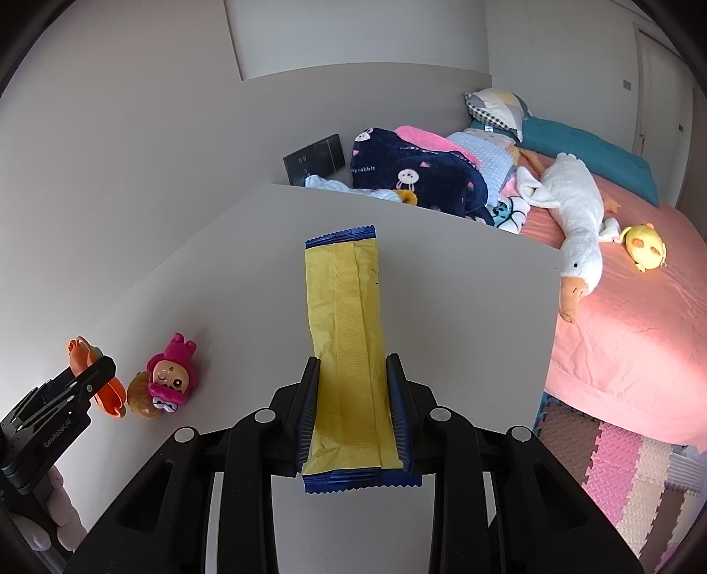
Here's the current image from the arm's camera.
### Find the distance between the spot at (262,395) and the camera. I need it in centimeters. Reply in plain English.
The camera sees the spot at (262,395) at a depth of 18.9 centimeters.

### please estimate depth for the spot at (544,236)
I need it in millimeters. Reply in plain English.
The camera sees the spot at (544,236) at a depth of 665 millimeters.

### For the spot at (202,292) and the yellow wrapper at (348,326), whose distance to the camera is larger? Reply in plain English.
Measured from the camera, the farther of the spot at (202,292) and the yellow wrapper at (348,326) is the spot at (202,292).

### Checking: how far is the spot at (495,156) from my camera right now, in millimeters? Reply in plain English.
The distance from the camera to the spot at (495,156) is 758 millimeters.

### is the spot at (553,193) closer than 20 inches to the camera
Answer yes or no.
no

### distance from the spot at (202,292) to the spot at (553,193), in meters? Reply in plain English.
distance from the spot at (202,292) to the spot at (553,193) is roughly 1.008 meters

